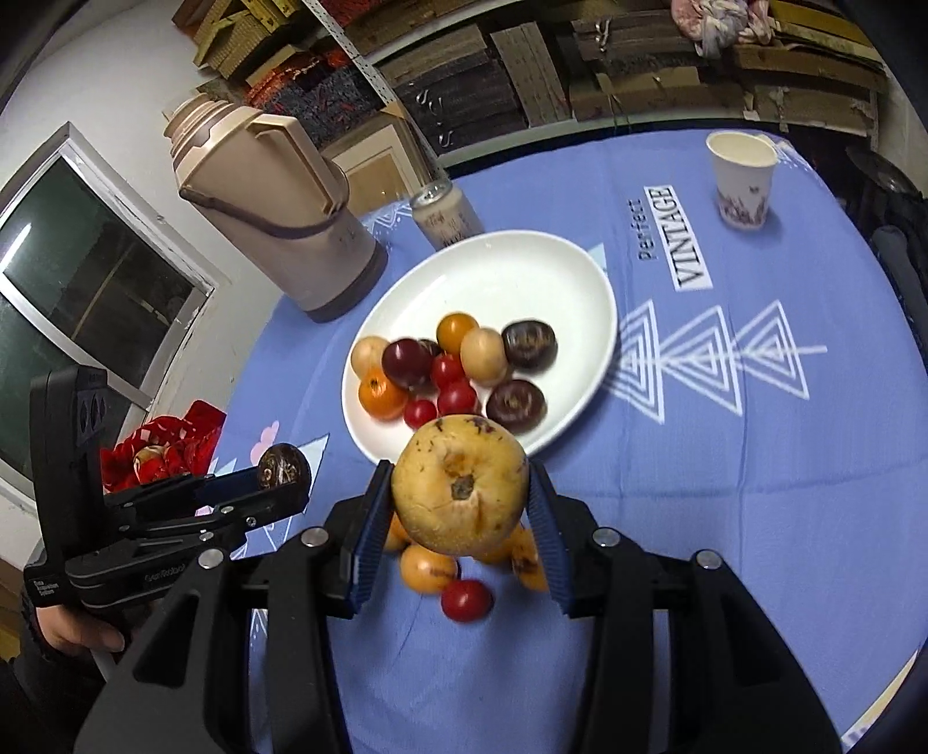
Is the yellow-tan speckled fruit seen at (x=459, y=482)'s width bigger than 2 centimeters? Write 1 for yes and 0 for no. 1
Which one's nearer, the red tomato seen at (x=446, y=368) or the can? red tomato
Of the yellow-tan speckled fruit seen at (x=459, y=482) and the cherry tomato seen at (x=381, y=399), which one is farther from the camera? cherry tomato
